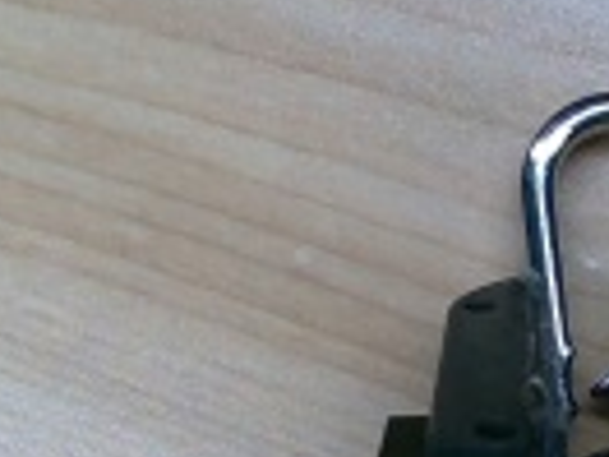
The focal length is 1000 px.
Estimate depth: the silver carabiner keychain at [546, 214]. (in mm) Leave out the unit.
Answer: 108
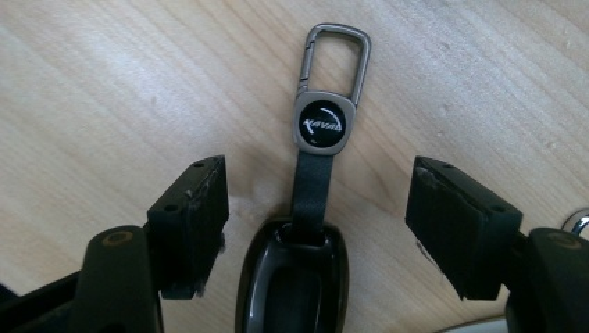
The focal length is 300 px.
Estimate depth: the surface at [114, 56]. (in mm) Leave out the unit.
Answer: 104
